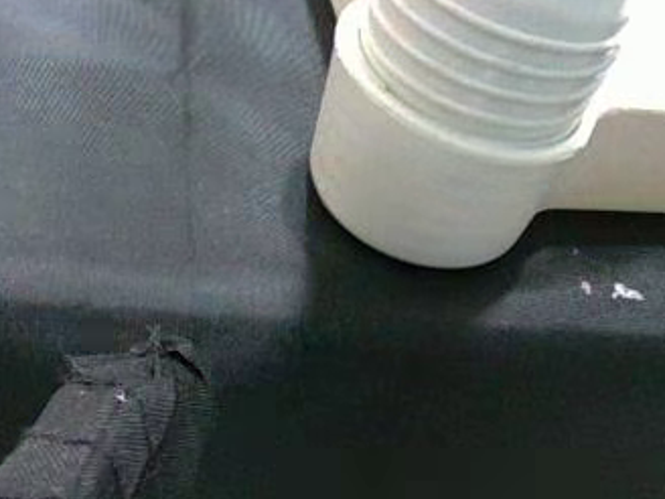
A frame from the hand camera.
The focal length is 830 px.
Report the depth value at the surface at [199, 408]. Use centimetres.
9.5
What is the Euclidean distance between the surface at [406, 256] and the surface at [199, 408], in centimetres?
8.4
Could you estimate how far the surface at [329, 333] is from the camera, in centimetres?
16.6
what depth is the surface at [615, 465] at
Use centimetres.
20.5
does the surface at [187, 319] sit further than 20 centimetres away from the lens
No
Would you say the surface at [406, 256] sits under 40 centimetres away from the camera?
Yes
